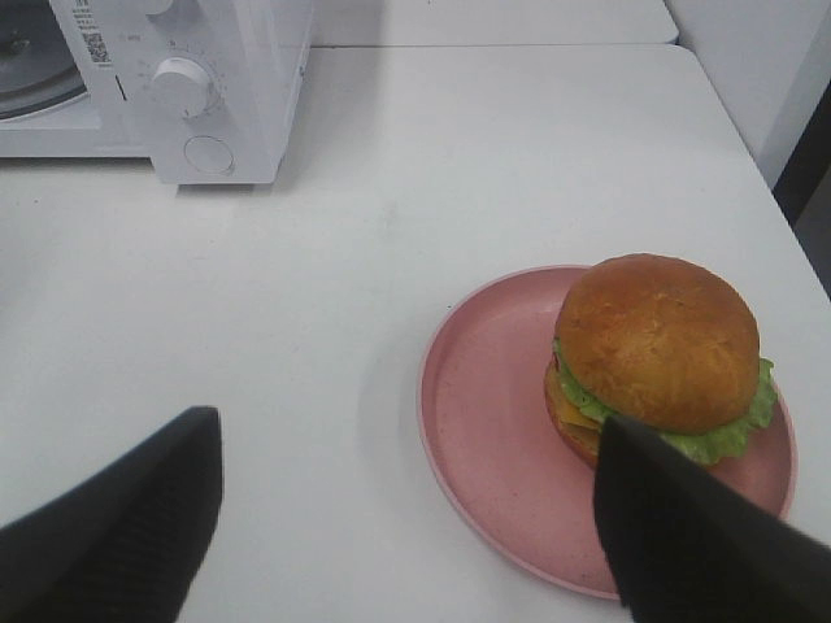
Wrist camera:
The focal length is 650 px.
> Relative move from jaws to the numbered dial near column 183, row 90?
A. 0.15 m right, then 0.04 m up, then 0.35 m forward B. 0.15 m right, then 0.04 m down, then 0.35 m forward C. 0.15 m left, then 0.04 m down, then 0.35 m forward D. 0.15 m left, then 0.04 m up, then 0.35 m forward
D. 0.15 m left, then 0.04 m up, then 0.35 m forward
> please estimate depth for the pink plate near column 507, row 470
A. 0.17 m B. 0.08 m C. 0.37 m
C. 0.37 m
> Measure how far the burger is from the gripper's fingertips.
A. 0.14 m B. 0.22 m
B. 0.22 m
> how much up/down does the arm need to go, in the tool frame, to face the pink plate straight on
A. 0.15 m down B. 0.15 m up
A. 0.15 m down
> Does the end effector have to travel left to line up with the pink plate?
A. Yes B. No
B. No
